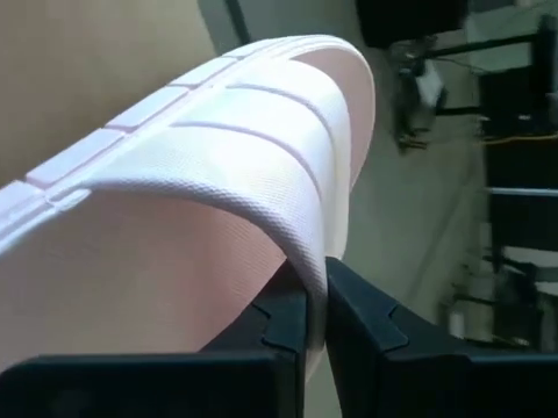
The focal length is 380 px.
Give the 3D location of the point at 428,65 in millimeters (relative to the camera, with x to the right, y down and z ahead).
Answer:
(1138, -1093, 2845)

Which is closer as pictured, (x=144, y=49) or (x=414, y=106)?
(x=144, y=49)

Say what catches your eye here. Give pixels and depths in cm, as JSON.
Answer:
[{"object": "slide", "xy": [207, 164], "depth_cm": 10.0}]

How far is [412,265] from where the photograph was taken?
3.279 meters

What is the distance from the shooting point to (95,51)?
269 mm

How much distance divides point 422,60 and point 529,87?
2.420 feet

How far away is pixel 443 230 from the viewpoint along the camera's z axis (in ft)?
12.728

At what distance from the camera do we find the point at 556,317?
3.996 m

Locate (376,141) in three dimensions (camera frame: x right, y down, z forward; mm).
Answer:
(667, -466, 2582)

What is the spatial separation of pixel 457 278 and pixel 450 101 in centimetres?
217.0

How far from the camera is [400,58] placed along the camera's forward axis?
2728 millimetres

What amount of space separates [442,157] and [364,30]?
185.5 cm

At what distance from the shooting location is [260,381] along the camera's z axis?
3.4 centimetres

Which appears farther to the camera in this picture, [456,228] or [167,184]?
[456,228]

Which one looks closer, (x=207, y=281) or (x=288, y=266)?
(x=288, y=266)

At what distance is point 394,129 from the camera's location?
2.808 m

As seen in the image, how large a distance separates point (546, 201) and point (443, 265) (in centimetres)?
161.3

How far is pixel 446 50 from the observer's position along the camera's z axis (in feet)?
9.105
